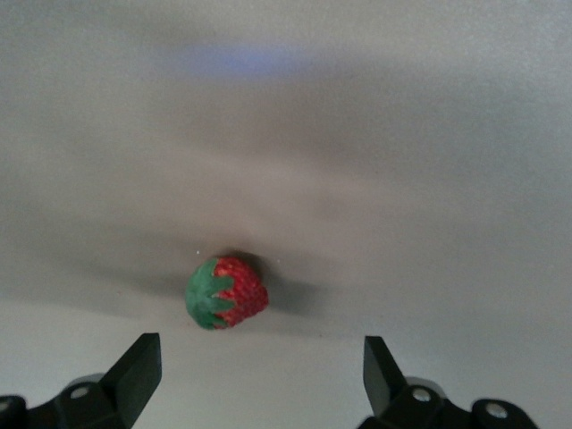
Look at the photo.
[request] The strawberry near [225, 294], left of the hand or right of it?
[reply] Looks like left.
